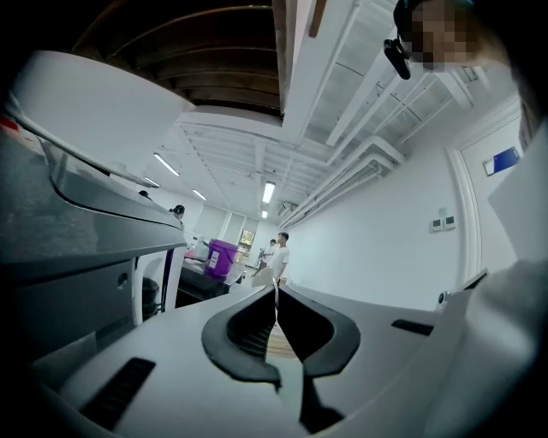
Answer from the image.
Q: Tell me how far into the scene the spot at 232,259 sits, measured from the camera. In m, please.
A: 0.66 meters
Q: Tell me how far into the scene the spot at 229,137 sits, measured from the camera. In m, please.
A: 1.99 meters
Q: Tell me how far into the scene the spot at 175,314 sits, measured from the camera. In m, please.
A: 0.06 meters
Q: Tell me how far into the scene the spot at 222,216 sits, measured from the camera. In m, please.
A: 4.57 meters
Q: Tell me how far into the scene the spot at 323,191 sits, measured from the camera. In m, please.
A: 2.24 meters
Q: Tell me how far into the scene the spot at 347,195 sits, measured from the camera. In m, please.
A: 2.04 meters
